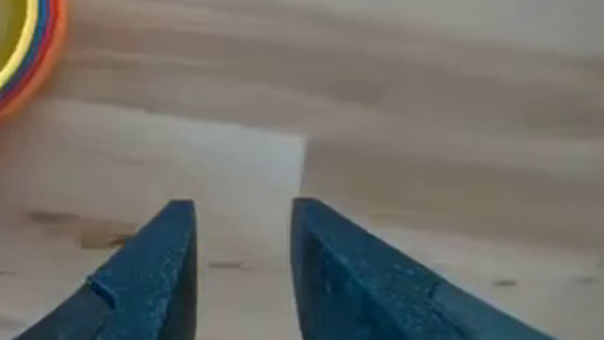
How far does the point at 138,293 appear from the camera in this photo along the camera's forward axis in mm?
70

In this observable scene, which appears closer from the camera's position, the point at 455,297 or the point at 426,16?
the point at 455,297

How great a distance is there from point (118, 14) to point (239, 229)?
0.099m

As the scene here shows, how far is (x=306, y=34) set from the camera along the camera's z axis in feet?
0.866

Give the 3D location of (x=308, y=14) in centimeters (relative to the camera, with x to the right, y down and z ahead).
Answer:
(0.2, -6.3, 26.3)

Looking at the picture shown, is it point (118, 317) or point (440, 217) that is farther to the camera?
point (440, 217)

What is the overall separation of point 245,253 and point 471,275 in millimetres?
99

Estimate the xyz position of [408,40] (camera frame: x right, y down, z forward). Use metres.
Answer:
(0.043, -0.054, 0.276)

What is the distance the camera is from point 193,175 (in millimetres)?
258

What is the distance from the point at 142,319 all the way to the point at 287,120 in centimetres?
20.5

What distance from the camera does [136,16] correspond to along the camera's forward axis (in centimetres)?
24.4

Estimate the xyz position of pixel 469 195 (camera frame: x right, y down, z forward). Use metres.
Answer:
(0.070, 0.010, 0.292)

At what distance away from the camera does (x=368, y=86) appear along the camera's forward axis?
0.274m

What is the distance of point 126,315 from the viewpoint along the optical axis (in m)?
0.065

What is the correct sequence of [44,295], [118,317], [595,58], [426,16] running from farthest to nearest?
1. [595,58]
2. [426,16]
3. [44,295]
4. [118,317]

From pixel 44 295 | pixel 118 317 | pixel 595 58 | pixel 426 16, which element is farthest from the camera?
pixel 595 58

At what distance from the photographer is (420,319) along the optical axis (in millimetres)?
71

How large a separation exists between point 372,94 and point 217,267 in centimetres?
9.6

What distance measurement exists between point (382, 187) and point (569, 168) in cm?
8.5

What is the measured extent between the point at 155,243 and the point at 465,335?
3.9 centimetres

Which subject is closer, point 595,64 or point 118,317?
point 118,317

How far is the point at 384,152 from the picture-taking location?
279mm

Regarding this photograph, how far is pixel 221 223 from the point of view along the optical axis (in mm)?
264
